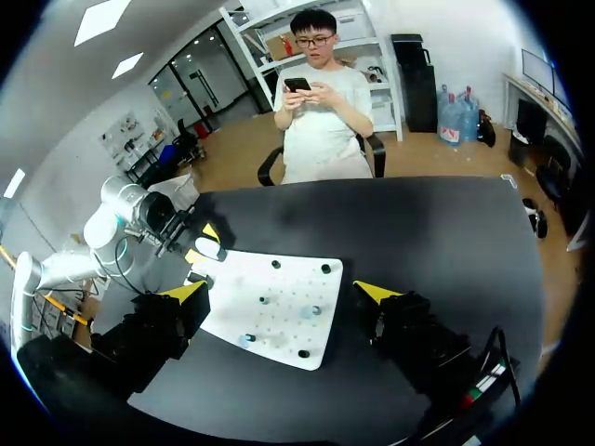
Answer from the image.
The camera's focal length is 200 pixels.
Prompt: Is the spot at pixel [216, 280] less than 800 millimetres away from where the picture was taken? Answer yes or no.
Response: yes

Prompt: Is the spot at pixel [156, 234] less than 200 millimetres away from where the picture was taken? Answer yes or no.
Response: no

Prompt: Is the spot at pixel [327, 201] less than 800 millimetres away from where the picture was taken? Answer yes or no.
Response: yes

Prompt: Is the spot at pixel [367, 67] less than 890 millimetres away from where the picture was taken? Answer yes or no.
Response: no

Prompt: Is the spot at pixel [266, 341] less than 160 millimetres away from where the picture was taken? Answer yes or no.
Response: no

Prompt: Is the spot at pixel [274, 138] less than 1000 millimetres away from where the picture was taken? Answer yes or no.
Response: no

